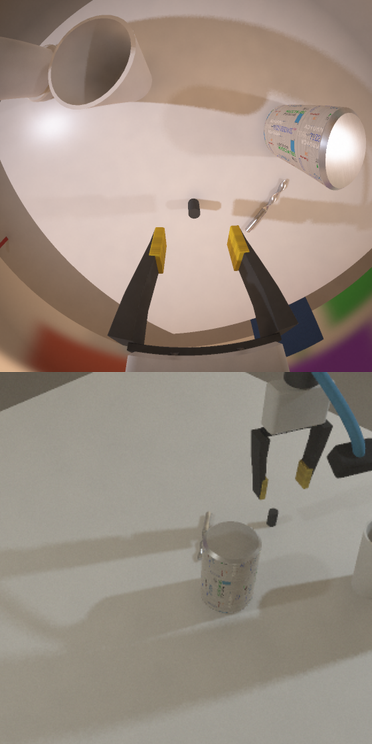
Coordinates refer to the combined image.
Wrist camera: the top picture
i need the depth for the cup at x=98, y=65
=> Approx. 4.5 inches.
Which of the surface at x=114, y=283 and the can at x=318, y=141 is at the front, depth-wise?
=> The can at x=318, y=141.
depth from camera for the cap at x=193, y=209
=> Approx. 8.0 inches.
